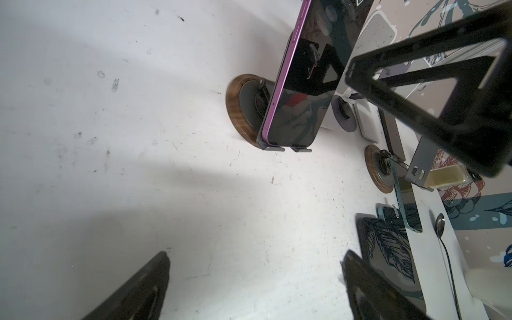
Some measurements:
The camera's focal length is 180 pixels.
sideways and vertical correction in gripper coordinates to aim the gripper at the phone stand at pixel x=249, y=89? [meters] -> You'd move 0.006 m to the left and 0.059 m up.
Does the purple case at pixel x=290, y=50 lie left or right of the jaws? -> Right, as far as I can tell.
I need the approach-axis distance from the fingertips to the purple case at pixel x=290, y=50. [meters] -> Approximately 0.093 m.
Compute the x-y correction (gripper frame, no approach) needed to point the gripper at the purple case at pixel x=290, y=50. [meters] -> The alignment correction needed for the purple case at pixel x=290, y=50 in the end effector's frame is 0.027 m to the right and 0.094 m up.
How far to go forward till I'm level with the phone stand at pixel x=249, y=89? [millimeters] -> It's 152 mm.
